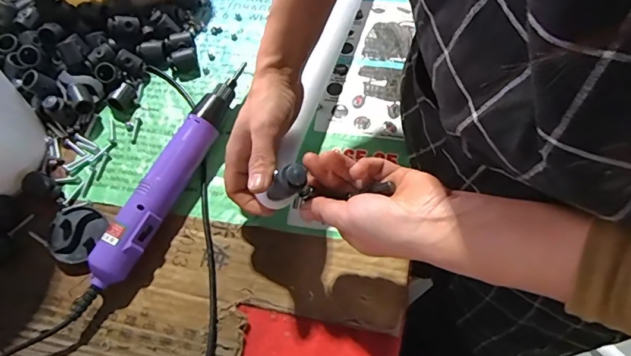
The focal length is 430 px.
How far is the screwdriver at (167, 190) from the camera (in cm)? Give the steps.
Edges: (246, 64), (92, 286)
Physical size parallel to the image plane: about 28.2 cm
Size in pixels = sqrt((246 - 92)^2 + (286 - 64)^2) = 270 px
Depth = focal length * physical size / size in pixels = 430 * 28.2 / 270 = 44.9 cm
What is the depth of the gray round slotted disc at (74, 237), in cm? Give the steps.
Edges: (92, 205), (57, 261)
Physical size parallel to the image plane: about 6.5 cm
Size in pixels = sqrt((92 - 57)^2 + (261 - 205)^2) = 66 px
Depth = focal length * physical size / size in pixels = 430 * 6.5 / 66 = 42.3 cm
